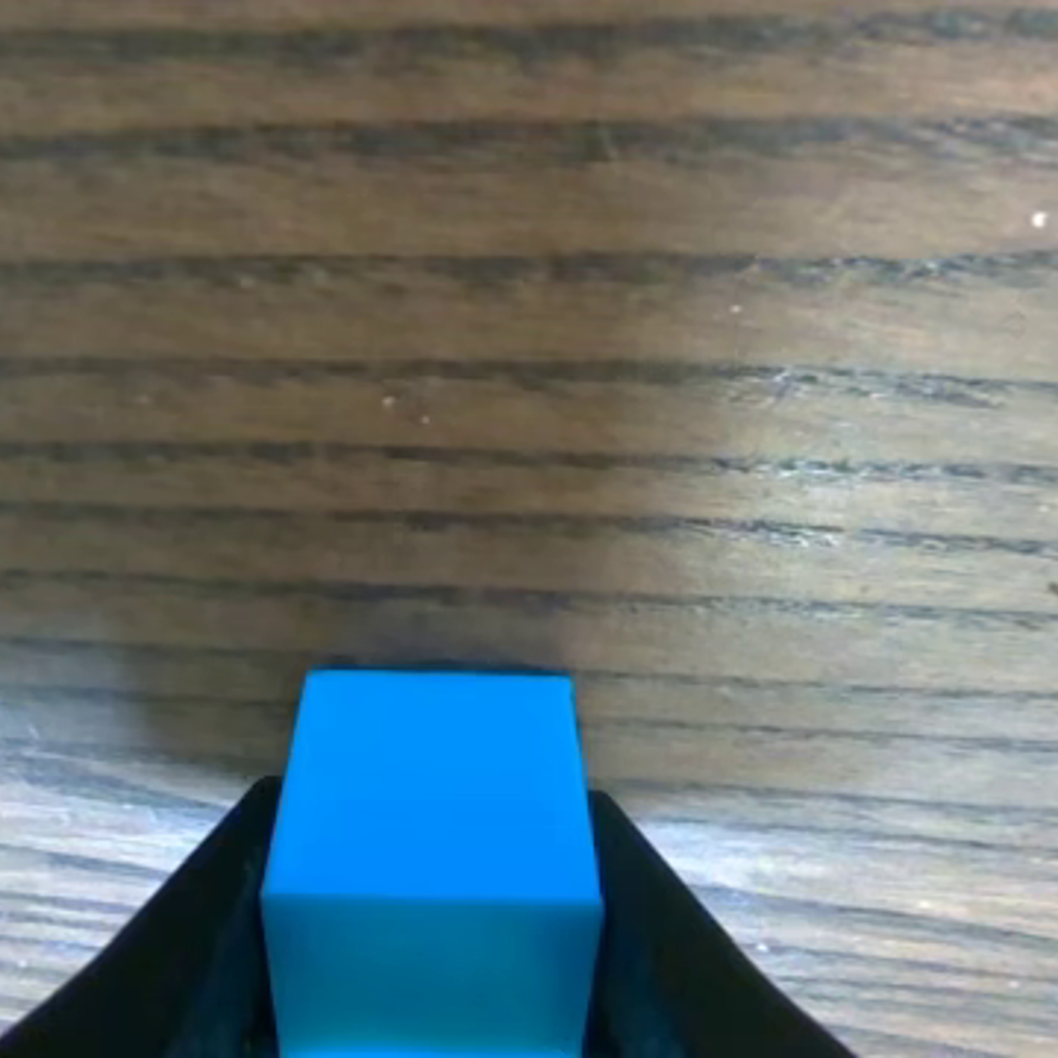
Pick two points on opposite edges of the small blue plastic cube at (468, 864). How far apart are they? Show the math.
True size ≈ 2.5 cm
Edges: (268, 864), (595, 864)
Apparent size = 595 - 268 = 327 px
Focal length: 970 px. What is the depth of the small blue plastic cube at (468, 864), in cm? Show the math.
Depth = focal length · true size / apparent size = 970 · 2.5 / 327 = 7.4 cm
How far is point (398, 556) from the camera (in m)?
0.09
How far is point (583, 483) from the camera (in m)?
0.08
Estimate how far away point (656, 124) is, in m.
0.07
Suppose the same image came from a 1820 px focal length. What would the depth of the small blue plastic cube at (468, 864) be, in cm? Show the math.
Depth = focal length · true size / apparent size = 1820 · 2.5 / 327 = 13.9 cm
